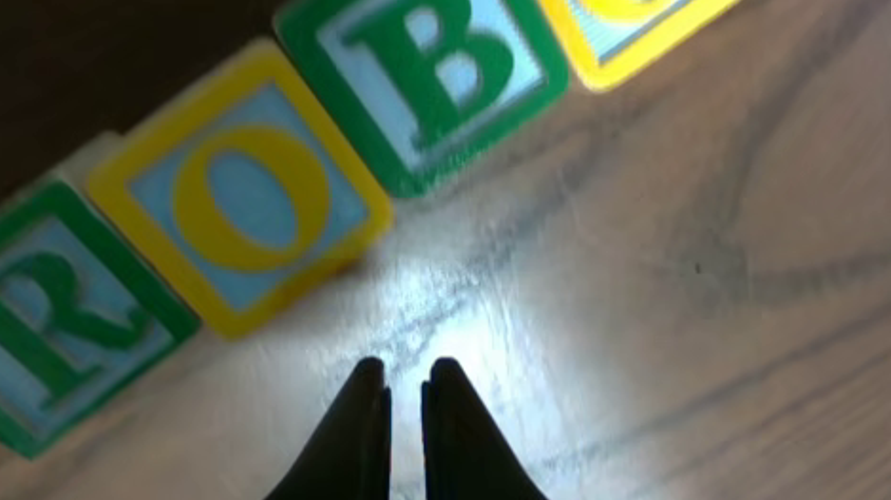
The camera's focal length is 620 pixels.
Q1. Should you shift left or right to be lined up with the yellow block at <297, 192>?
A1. Left

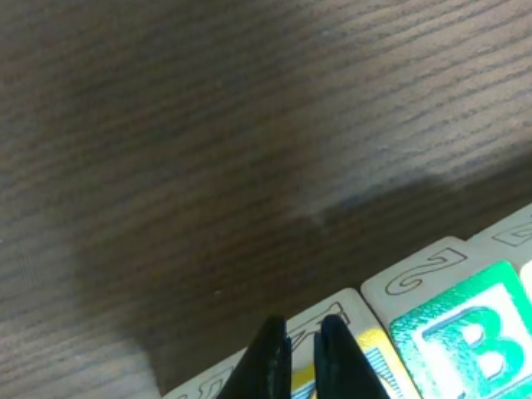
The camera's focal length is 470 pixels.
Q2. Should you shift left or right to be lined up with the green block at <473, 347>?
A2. Right

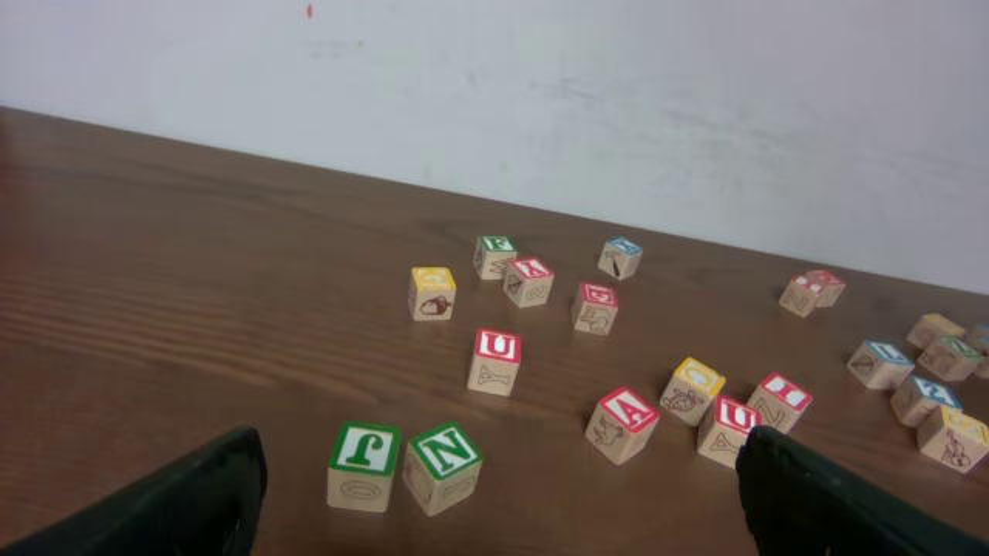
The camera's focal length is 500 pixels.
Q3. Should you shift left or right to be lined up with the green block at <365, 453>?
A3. Left

